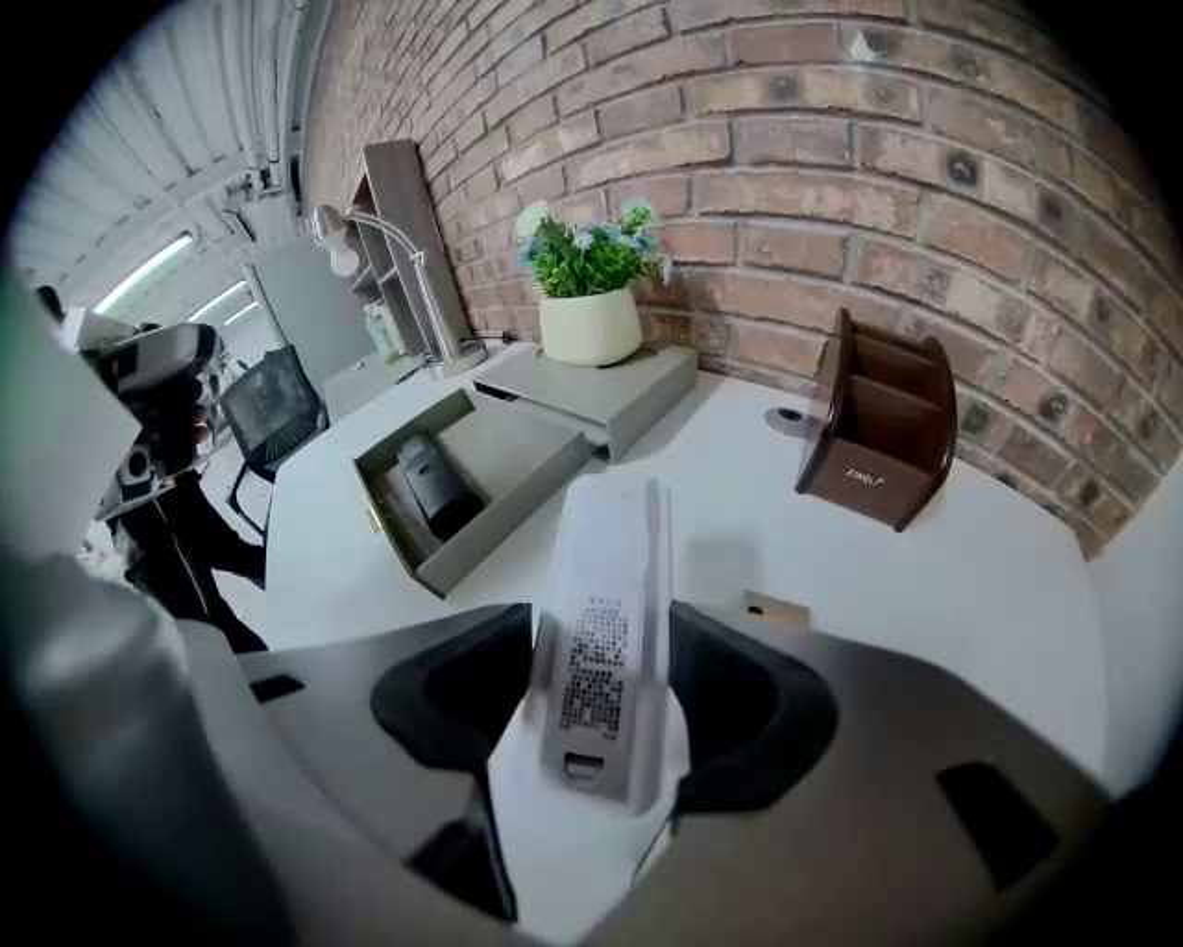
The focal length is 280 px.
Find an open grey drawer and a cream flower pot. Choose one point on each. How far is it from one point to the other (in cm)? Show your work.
Open grey drawer: pixel (487, 487), depth ~ 26.2 cm
Cream flower pot: pixel (594, 313), depth ~ 27.6 cm
Gap across the image ~ 21.2 cm
Depth gap = 27.6 - 26.2 = 1.4 cm
Total distance = sqrt(gap across the image**2 + depth gap**2) = sqrt(21.2**2 + 1.4**2) = 21.2 cm
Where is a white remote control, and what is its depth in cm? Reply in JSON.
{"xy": [605, 629], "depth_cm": 8.7}
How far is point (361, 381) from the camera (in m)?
0.771
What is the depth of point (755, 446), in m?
0.254
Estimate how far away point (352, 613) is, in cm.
17.7
